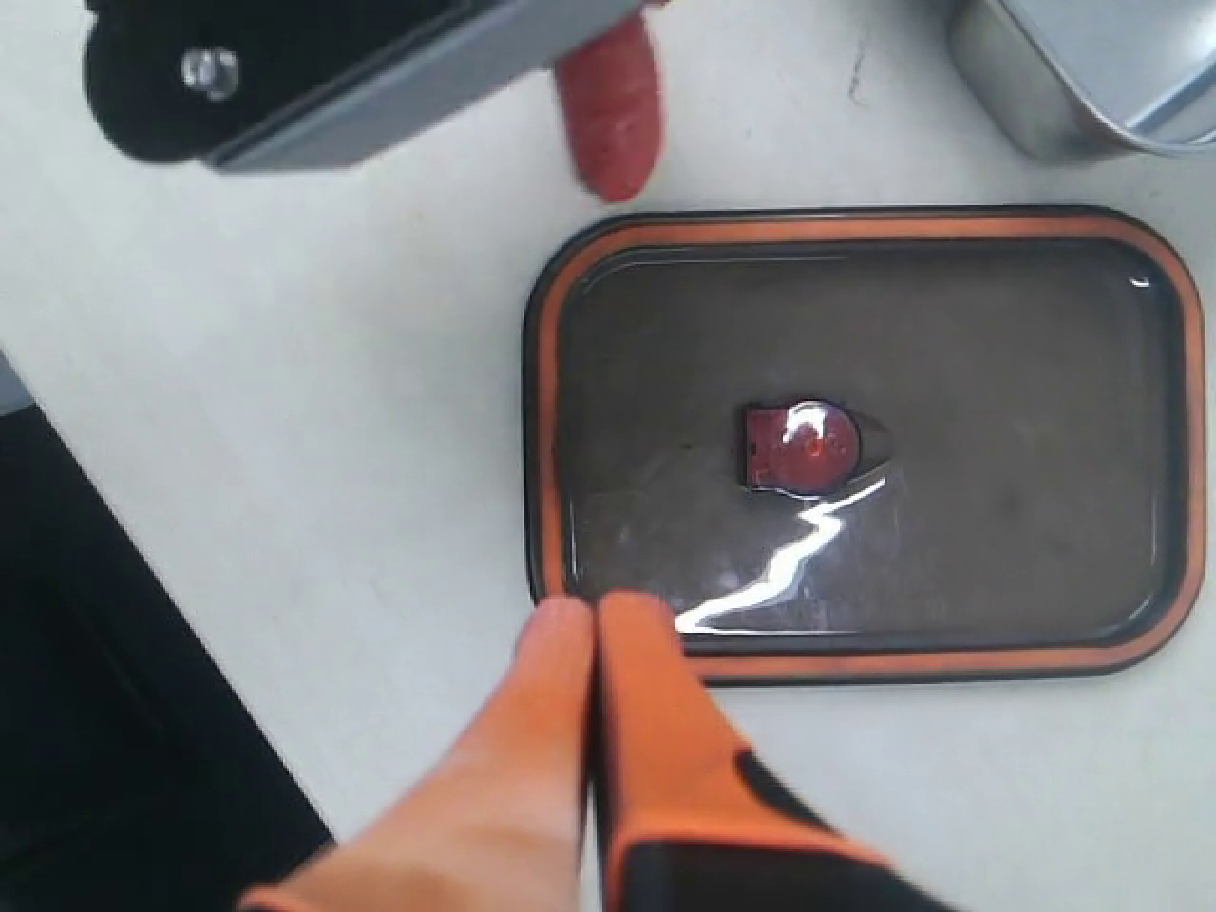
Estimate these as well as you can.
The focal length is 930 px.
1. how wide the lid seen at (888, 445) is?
about 15.2 centimeters
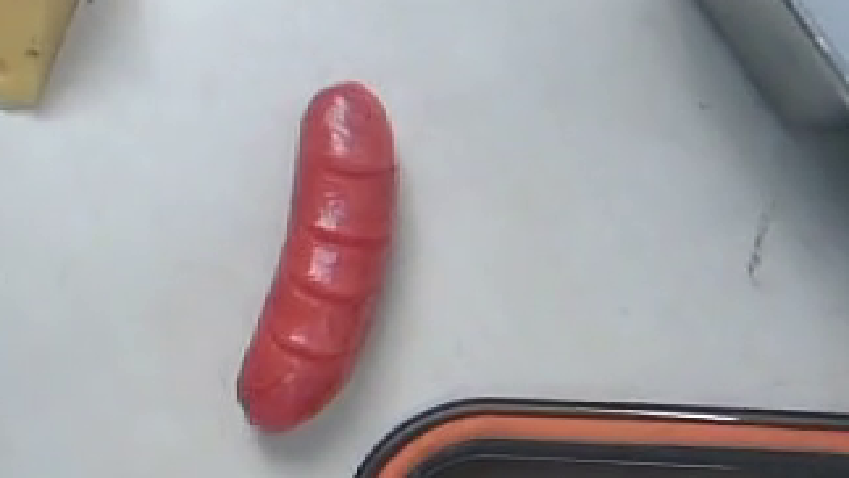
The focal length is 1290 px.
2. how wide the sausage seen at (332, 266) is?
about 2.8 centimeters
